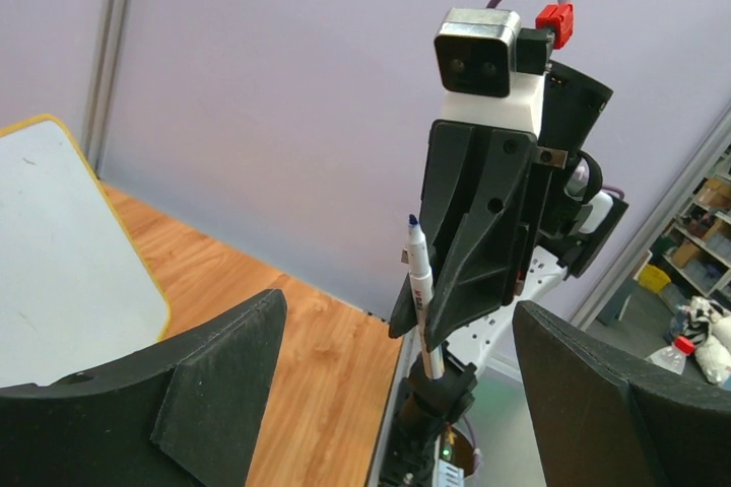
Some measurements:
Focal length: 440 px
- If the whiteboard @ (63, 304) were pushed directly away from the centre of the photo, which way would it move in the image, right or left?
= left
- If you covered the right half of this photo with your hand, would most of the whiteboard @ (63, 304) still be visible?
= yes
